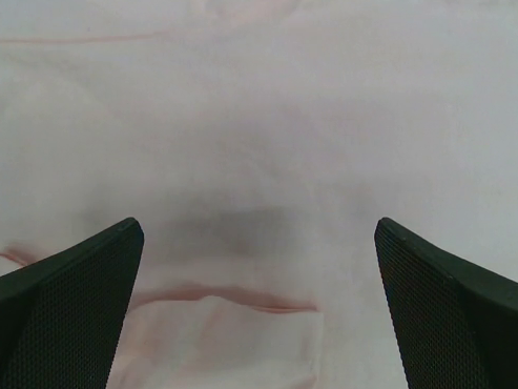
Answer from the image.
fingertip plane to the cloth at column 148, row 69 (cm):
7.6
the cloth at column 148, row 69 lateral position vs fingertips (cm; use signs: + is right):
-5.1
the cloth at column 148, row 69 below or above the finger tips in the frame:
above
